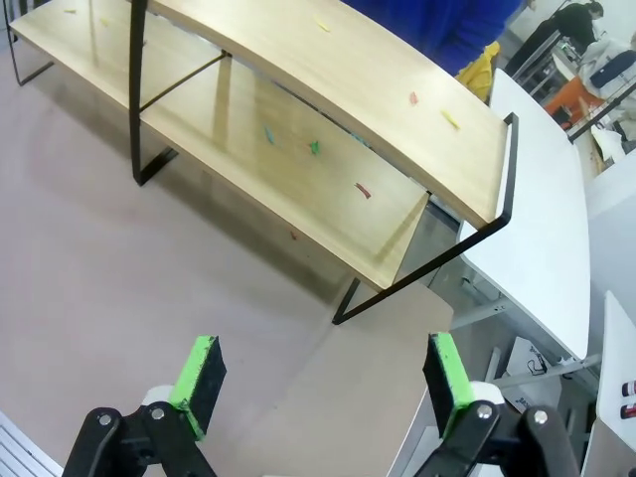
> I want to know how far the plain white table at (x=542, y=239) is from the camera.
A. 175 centimeters B. 93 centimeters
B
> Compute the depth of the spot at pixel (x=575, y=81) in camera coordinates.
A. 458 centimeters B. 48 centimeters C. 101 centimeters D. 215 centimeters
D
> What depth would a depth sensor at the camera report for the shelves at (x=348, y=89)?
A. 88 centimeters B. 17 centimeters C. 29 centimeters D. 51 centimeters
C
> How much farther than the spot at pixel (x=299, y=216) is the spot at pixel (x=217, y=257) from the camera?
A. 2 centimeters B. 3 centimeters C. 6 centimeters D. 11 centimeters
D
> From the camera, how far is the spot at pixel (x=579, y=42)?
A. 262 centimeters B. 127 centimeters
A
> What's the distance to the spot at pixel (x=229, y=426) from the camera position?
A. 45 centimeters B. 28 centimeters
A
> Please give distance of the shelves at (x=348, y=89) from the plain white table at (x=542, y=239).
A. 91 centimeters B. 142 centimeters
A
